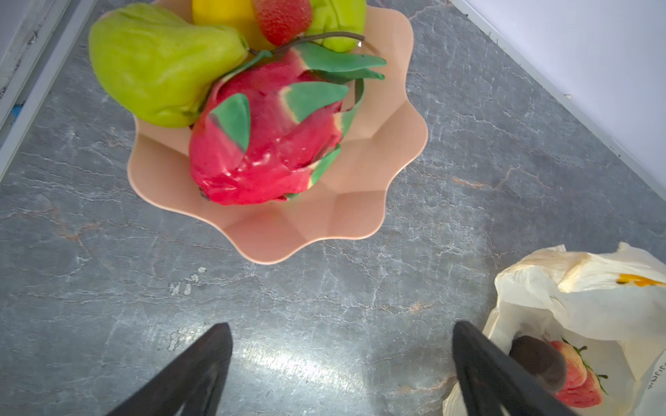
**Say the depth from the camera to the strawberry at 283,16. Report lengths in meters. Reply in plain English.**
The strawberry at 283,16 appears at a camera distance of 0.15 m.

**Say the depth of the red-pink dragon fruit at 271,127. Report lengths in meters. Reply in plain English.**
The red-pink dragon fruit at 271,127 appears at a camera distance of 0.15 m.

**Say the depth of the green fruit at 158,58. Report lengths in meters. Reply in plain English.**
The green fruit at 158,58 appears at a camera distance of 0.13 m.

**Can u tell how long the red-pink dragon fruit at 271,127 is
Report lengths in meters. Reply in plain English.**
In real life, the red-pink dragon fruit at 271,127 is about 0.13 m long.

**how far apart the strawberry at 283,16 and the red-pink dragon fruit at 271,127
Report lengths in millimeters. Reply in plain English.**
The 3D distance between the strawberry at 283,16 and the red-pink dragon fruit at 271,127 comes to 69 mm.

